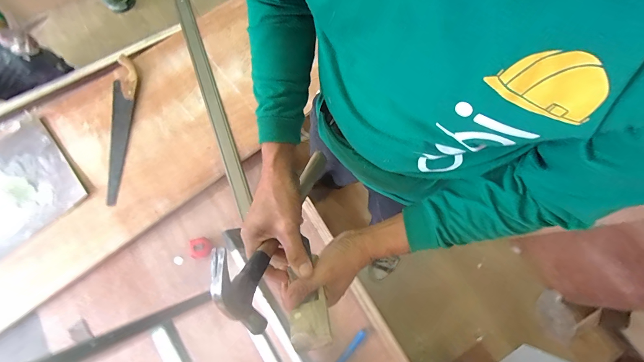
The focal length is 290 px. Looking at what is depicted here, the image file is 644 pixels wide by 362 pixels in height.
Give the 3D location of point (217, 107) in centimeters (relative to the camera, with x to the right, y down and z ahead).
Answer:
(-38.9, -27.4, 108.6)

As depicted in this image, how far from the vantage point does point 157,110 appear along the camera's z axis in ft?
3.53

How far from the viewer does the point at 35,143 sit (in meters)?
1.08

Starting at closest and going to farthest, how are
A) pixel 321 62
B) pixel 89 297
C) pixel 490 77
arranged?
pixel 490 77, pixel 321 62, pixel 89 297

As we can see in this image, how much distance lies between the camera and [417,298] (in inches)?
51.83

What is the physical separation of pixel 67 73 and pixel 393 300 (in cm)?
162.7

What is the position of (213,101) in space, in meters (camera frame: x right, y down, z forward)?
(-0.405, -0.296, 1.087)

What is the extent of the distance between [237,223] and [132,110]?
1.923 ft

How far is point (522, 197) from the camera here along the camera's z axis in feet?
1.12

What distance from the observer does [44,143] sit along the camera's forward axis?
3.549 feet

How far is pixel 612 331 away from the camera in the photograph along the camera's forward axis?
1.16 meters

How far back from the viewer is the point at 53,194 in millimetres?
1036

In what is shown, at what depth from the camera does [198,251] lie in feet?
3.17

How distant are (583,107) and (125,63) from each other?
1385mm

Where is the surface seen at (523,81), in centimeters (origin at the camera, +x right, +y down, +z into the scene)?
(13.3, -6.6, 19.2)

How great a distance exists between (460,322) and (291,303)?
124.4 cm

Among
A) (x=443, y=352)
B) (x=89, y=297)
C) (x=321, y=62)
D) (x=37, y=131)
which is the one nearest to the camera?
(x=321, y=62)

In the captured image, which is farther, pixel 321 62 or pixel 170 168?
pixel 170 168

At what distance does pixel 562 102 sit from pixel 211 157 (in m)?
1.01

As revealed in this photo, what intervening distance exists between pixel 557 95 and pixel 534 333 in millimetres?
1496

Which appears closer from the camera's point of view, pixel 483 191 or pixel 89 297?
pixel 483 191

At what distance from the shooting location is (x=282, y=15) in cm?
36.8

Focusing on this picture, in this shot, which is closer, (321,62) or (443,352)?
(321,62)
